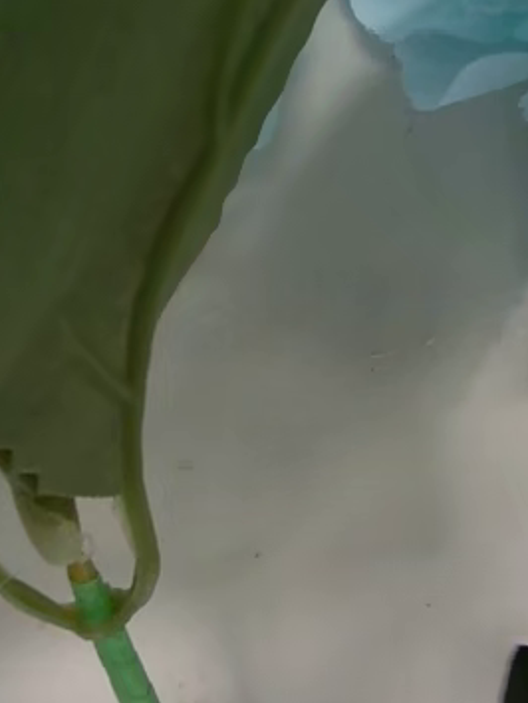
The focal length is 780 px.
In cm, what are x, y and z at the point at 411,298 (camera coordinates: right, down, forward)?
(2.4, -0.9, 12.7)

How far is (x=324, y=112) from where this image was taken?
118 millimetres

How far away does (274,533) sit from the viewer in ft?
0.420

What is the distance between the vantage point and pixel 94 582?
119mm

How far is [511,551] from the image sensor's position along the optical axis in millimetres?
140

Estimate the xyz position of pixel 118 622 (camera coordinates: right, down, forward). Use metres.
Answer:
(-0.023, 0.042, 0.123)

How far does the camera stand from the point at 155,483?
0.398ft

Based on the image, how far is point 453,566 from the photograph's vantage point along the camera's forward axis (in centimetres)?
13.8

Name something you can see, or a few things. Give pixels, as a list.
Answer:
- big green leaf (130, 147)

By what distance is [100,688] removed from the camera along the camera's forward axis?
12.5 centimetres

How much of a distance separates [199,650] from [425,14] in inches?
4.05

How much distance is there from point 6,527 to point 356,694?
0.066 meters

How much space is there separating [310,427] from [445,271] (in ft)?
0.110

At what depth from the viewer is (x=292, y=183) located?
11.8 centimetres

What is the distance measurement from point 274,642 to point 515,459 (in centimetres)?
5.0
